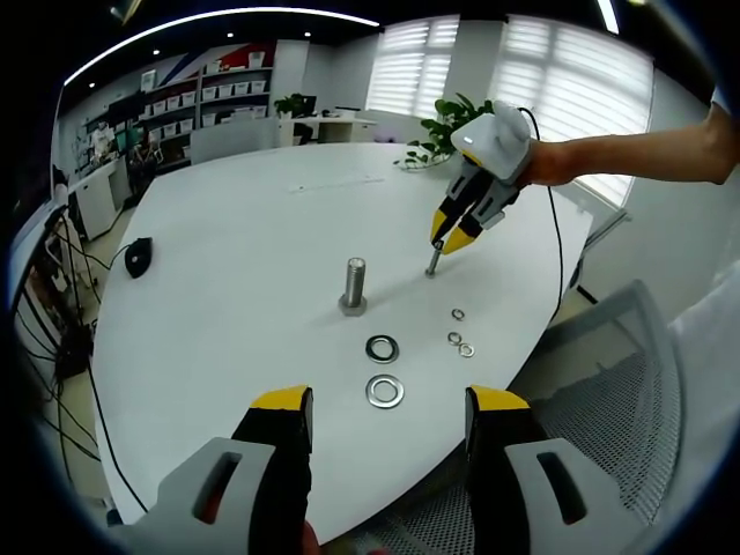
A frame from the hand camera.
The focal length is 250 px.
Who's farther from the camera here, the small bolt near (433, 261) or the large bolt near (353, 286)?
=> the small bolt
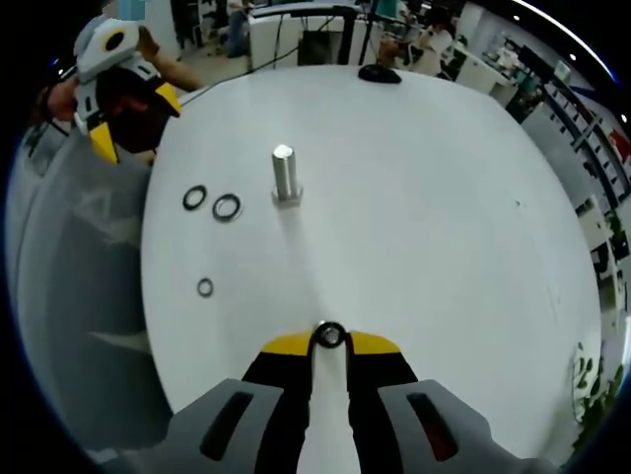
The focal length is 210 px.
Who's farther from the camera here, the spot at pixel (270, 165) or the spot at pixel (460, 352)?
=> the spot at pixel (270, 165)
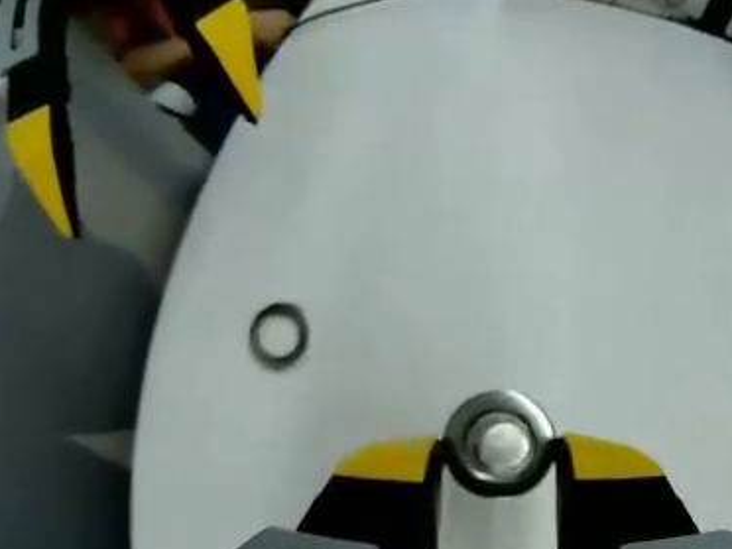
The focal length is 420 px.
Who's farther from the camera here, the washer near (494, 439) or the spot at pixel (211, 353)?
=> the spot at pixel (211, 353)
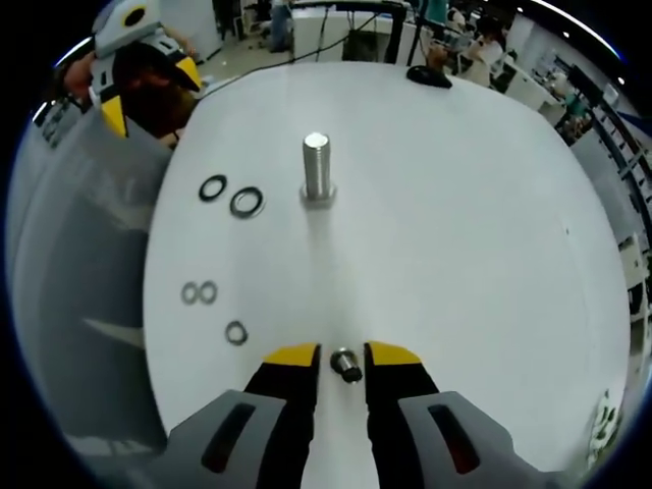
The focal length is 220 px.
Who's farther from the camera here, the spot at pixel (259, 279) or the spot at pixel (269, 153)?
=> the spot at pixel (269, 153)
